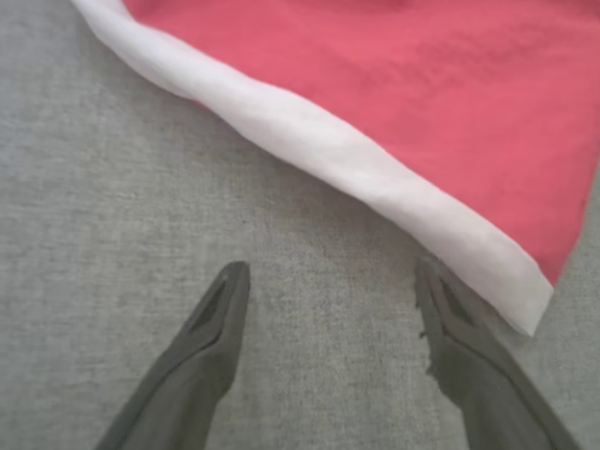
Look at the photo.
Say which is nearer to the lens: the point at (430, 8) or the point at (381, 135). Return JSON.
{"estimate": "point at (381, 135)"}

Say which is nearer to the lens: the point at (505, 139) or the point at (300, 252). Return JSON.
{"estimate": "point at (300, 252)"}

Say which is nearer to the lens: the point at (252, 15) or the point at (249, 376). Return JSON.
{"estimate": "point at (249, 376)"}

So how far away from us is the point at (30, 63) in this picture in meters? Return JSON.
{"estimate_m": 0.120}

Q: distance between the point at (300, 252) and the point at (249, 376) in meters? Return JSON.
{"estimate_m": 0.036}

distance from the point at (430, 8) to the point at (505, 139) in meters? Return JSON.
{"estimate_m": 0.062}

